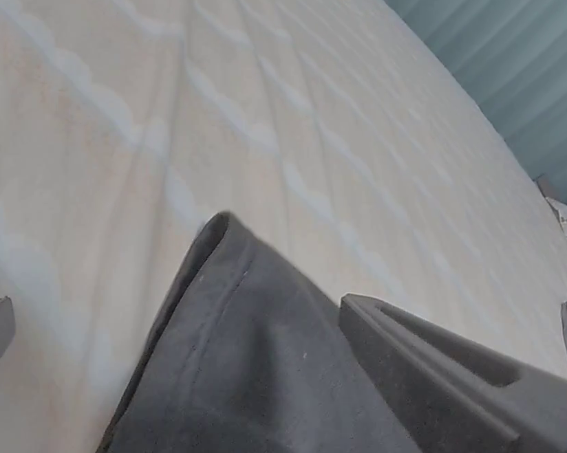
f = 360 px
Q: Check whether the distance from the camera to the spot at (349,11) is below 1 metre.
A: Yes.
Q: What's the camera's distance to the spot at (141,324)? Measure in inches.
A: 4.6 inches.
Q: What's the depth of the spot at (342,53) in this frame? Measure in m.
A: 0.405 metres.
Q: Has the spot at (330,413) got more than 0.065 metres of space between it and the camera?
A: Yes.
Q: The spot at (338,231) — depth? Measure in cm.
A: 22.7 centimetres.
